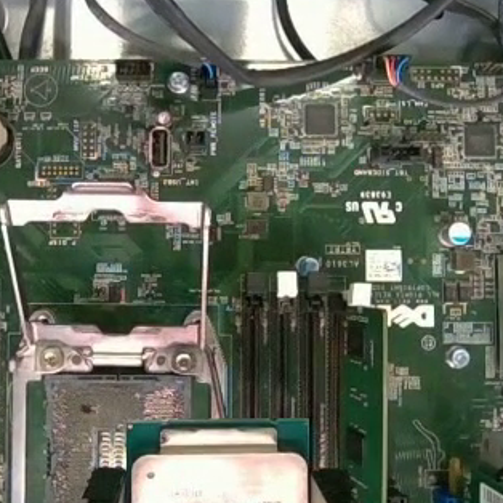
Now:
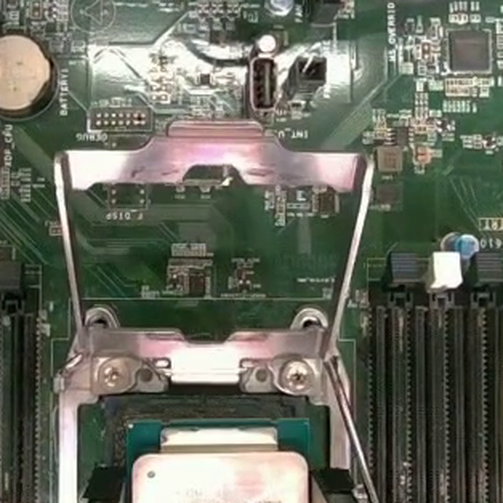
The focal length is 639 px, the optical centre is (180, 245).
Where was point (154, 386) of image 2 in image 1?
[82, 368]
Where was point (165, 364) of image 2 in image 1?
[89, 351]
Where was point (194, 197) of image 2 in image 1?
[114, 229]
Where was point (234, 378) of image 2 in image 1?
[138, 362]
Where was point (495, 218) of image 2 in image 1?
[338, 245]
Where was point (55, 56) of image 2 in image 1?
[12, 124]
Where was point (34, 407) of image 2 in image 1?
out of view
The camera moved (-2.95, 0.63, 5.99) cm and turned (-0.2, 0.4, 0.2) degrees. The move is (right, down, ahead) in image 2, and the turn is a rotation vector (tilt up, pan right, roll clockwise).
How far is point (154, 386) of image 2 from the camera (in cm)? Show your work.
In image 1: (82, 368)
Lens distortion: small
Without the rotation = (82, 368) rotated by (0.2, -0.4, -0.2) degrees = (78, 366)
Disparity in x = 78 - 154 = -76 px
Pixels from centre = 78 - 180 = -102 px
Depth = (focal length · move right - pixels from centre · move ahead) / disparity = (639 · (-2.95) - (-102) · 5.99) / (-76) = (-1885.05 - (-610.98)) / (-76) = -1274.07 / (-76) = 16.8 cm
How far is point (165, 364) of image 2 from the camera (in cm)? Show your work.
In image 1: (89, 351)
Lens distortion: small
Without the rotation = (89, 351) rotated by (0.2, -0.4, -0.2) degrees = (85, 349)
Disparity in x = 85 - 165 = -80 px
Pixels from centre = 85 - 180 = -95 px
Depth = (focal length · move right - pixels from centre · move ahead) / disparity = (639 · (-2.95) - (-95) · 5.99) / (-80) = (-1885.05 - (-569.05)) / (-80) = -1316 / (-80) = 16.4 cm
